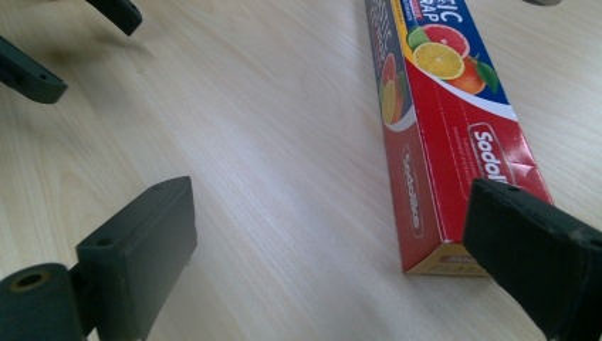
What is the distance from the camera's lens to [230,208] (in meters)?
0.187

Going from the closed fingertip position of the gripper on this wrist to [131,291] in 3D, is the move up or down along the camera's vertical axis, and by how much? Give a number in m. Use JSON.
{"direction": "down", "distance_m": 0.018}

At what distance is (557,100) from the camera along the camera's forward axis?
234 millimetres

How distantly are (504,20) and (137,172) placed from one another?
0.342m

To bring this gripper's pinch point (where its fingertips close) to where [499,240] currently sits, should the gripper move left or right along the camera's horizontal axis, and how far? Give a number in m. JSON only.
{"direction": "right", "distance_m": 0.044}

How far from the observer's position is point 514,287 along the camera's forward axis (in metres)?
0.077

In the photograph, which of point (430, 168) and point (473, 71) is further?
point (473, 71)

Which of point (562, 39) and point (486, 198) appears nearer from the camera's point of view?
point (486, 198)

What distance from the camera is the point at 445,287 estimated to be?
16.3 centimetres

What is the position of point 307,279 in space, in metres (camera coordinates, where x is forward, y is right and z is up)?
(0.165, 0.004, -0.058)

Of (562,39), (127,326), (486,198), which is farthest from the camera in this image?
(562,39)

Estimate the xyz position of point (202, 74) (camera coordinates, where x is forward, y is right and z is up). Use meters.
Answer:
(0.248, -0.079, 0.077)

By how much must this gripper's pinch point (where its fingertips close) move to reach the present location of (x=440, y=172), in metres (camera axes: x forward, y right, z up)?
(0.031, 0.057, 0.005)

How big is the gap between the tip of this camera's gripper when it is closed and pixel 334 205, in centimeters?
7.8

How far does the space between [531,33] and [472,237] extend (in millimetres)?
283

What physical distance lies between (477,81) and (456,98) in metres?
0.020

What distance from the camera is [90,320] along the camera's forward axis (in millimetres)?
60

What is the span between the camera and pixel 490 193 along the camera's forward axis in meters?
0.084

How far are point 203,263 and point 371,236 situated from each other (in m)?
0.095

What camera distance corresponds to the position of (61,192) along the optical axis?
0.631 feet

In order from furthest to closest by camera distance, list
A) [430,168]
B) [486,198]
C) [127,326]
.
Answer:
1. [430,168]
2. [486,198]
3. [127,326]

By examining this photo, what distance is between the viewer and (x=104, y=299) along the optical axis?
6.1cm

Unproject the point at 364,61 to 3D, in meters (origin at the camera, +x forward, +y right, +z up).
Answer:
(0.256, 0.053, 0.090)

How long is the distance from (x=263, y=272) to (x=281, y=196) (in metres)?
0.046

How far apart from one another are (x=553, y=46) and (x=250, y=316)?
0.326 m

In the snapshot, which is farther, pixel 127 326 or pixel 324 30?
pixel 324 30

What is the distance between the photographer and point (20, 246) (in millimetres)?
174
